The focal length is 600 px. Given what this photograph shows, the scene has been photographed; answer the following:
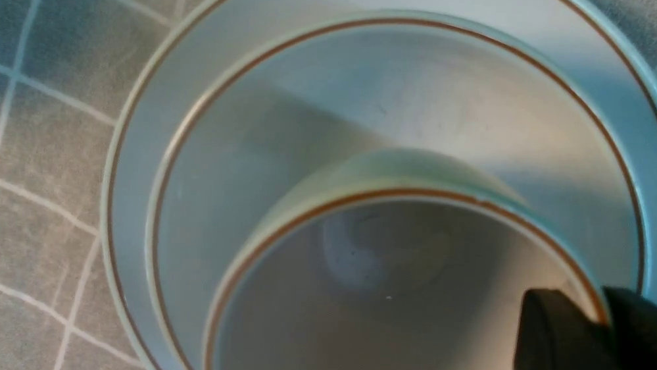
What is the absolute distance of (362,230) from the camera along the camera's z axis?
180mm

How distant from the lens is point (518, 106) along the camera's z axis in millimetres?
175

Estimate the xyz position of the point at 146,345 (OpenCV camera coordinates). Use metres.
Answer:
(-0.060, 0.053, 0.203)

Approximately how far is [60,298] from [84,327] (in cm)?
1.4

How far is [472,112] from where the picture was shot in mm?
179

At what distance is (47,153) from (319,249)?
0.337ft

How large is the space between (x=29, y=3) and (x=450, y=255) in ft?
0.514

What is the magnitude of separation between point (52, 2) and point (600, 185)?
7.15 inches

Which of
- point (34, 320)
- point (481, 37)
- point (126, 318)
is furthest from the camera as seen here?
point (34, 320)

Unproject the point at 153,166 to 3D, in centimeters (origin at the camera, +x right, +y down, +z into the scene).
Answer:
(-5.4, -0.6, 18.9)

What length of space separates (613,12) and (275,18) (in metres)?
0.099

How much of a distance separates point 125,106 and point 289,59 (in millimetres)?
52

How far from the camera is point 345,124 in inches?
7.28

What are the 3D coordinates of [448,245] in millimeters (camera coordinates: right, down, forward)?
(36, 18, 178)

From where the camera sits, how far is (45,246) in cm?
21.9

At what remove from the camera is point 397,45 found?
173 mm

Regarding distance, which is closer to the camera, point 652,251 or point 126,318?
point 652,251

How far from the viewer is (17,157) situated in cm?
21.2

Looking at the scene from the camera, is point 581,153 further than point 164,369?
No

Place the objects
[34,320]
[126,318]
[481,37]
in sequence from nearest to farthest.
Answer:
[481,37] < [126,318] < [34,320]

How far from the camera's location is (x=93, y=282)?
0.219 m

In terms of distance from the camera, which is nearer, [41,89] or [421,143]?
[421,143]

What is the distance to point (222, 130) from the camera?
0.608 ft
